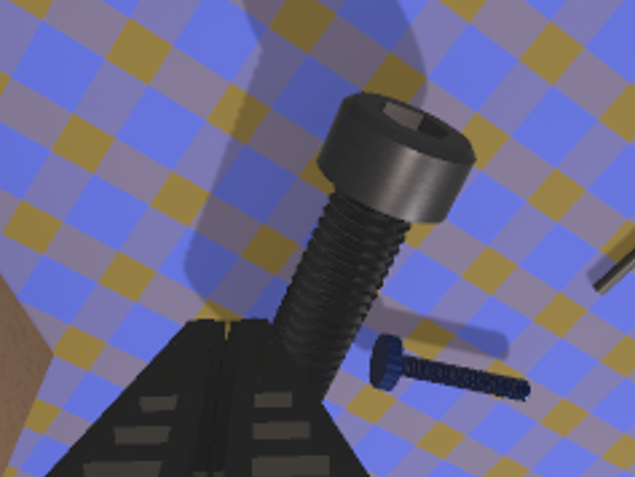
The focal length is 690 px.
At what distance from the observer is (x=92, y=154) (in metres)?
0.159

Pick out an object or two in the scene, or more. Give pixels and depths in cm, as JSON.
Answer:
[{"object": "bolt", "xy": [363, 234], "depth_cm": 14.8}]

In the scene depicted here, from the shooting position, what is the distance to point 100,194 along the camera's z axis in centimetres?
16.4

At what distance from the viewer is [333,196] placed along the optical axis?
0.154 m

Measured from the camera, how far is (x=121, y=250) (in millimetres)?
172

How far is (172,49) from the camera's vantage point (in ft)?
0.490

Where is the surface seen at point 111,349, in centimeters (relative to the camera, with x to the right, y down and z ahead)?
(-5.5, 2.9, 18.6)

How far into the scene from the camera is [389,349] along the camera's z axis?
0.591 ft

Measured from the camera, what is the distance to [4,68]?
0.148 meters

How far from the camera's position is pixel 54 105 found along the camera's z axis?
6.02 inches
